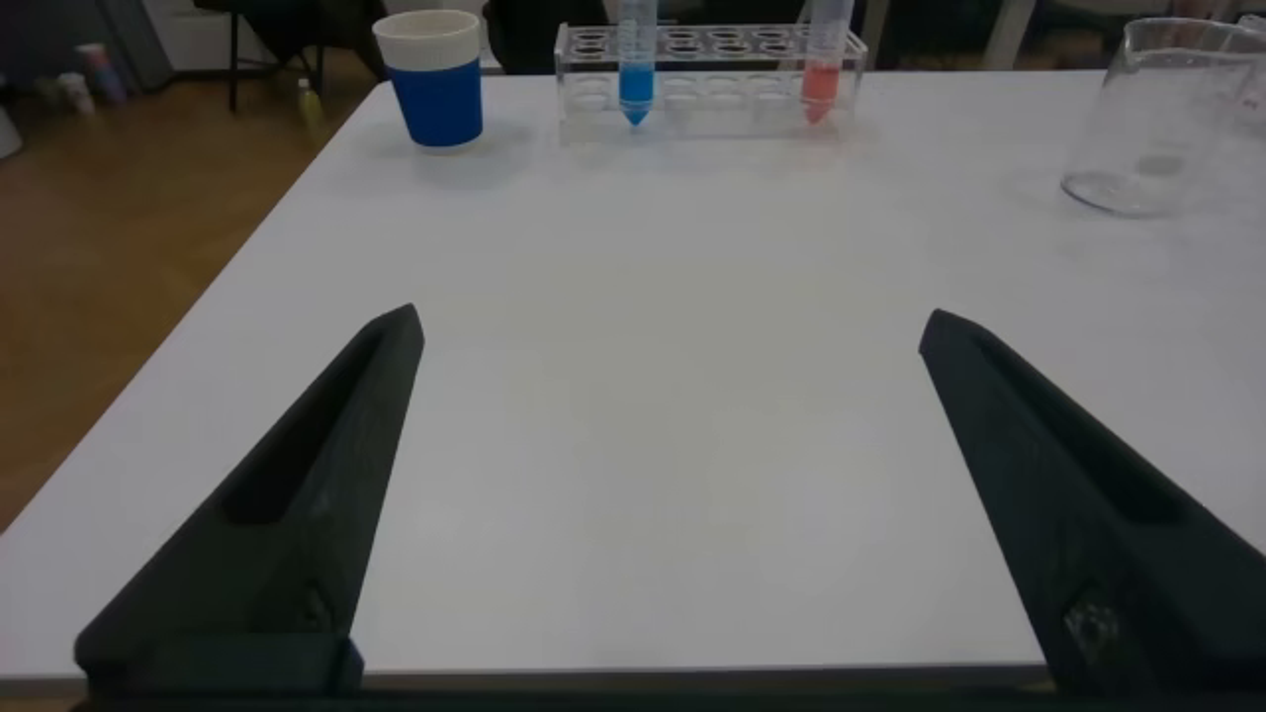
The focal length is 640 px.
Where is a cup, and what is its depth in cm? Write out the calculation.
Pixel: (428, 38)
Opposite edges: (391, 80), (478, 78)
Size in pixels = sqrt((478 - 391)**2 + (80 - 78)**2) = 87 px
Real size ~ 6.3 cm
Distance from the camera = focal length * real size / size in pixels = 640 * 6.3 / 87 = 46.3 cm
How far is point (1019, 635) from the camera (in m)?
0.216
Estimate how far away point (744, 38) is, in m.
0.526
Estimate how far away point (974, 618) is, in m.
0.222
